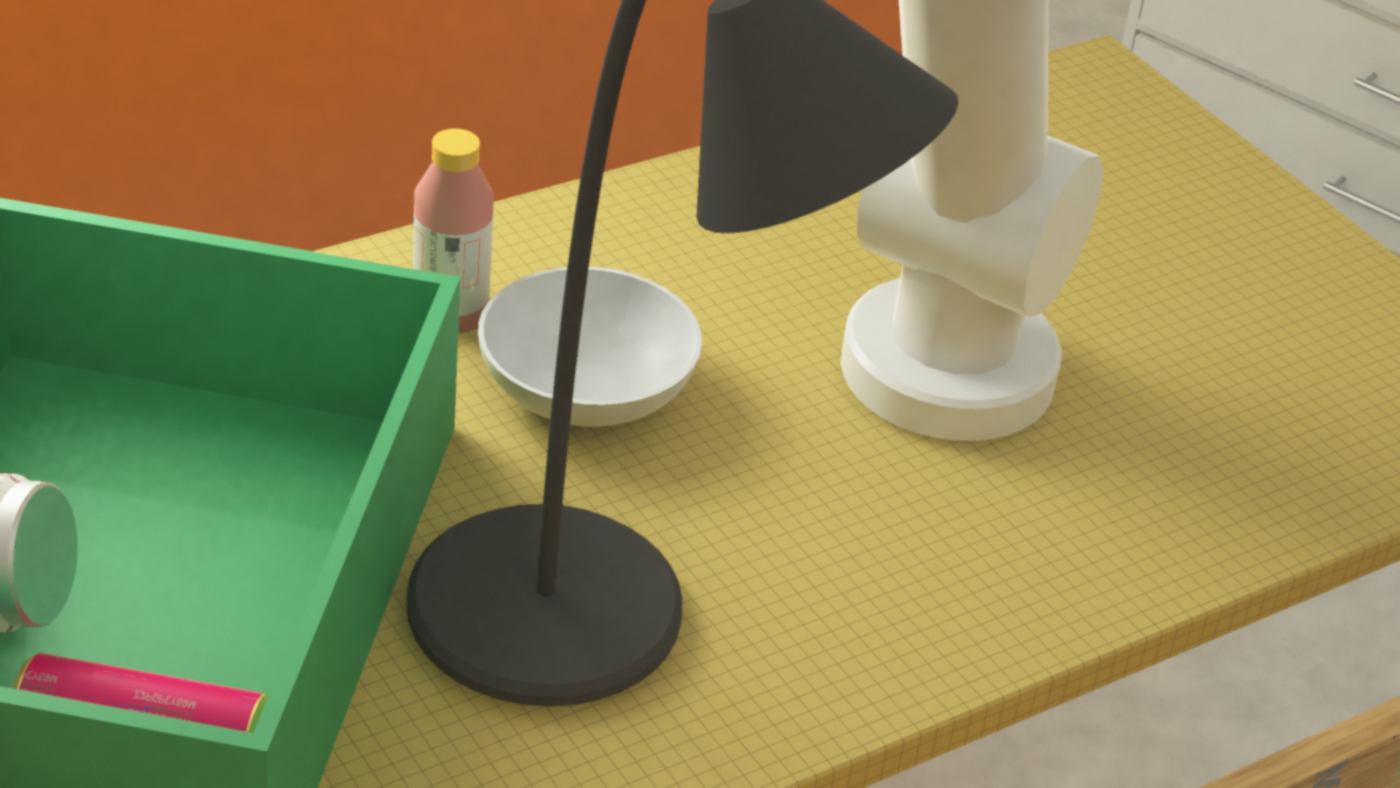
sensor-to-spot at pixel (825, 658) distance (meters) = 1.5
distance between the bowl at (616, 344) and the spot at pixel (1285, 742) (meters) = 1.2
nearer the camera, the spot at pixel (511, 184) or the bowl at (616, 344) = bowl at (616, 344)
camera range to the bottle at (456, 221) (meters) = 1.6
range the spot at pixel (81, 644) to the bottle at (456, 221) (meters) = 0.4
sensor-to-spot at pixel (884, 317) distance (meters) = 1.7
